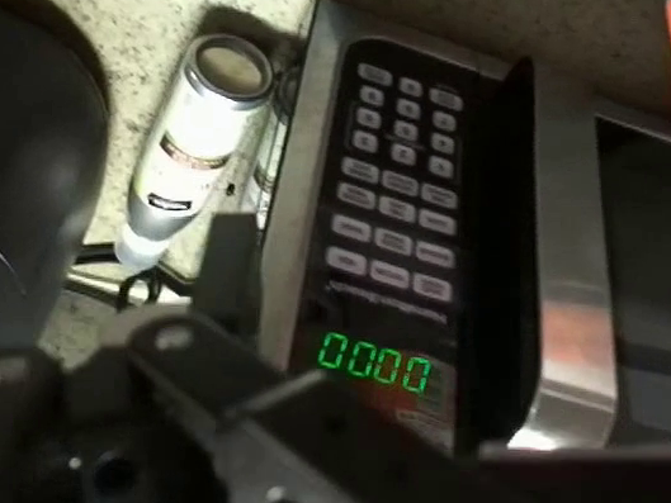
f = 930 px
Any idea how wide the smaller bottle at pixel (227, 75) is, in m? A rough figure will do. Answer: 0.05
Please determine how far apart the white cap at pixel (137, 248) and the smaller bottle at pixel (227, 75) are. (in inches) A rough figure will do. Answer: 7
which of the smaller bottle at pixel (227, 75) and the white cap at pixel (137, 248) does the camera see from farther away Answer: white cap
